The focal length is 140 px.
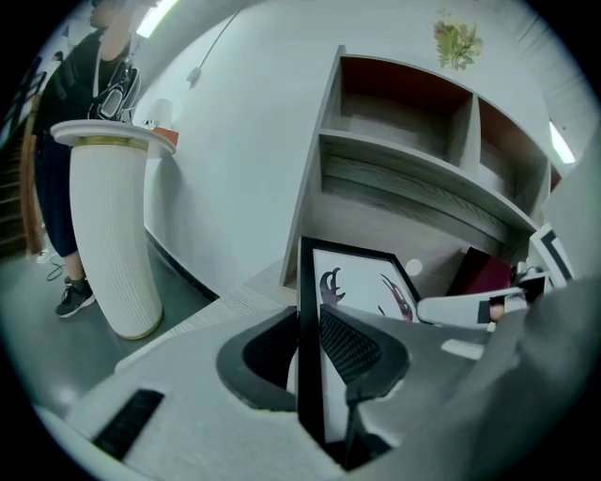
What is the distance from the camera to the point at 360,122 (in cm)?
29.9

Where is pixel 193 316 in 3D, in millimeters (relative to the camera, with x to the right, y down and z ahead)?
(-173, 121, 174)

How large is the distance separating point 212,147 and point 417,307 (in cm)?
79.0

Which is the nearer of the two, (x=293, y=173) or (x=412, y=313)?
(x=412, y=313)

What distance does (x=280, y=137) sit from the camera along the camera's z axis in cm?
38.4

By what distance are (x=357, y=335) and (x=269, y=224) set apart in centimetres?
43.2

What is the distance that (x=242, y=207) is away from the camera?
0.480m

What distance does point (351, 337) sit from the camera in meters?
0.065

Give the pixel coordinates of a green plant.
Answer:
(456, 42)

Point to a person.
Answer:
(89, 85)

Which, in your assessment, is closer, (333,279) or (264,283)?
(333,279)

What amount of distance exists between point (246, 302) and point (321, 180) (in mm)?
321

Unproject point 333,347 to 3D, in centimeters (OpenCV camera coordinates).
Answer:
(2.0, 7.4, 8.2)

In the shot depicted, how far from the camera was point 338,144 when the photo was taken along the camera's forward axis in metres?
0.250

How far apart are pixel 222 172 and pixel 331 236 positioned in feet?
1.594

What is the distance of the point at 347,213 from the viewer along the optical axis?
0.361 meters

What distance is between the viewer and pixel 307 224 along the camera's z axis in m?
0.346

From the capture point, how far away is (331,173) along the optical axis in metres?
0.346

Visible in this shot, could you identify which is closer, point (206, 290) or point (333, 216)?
point (333, 216)
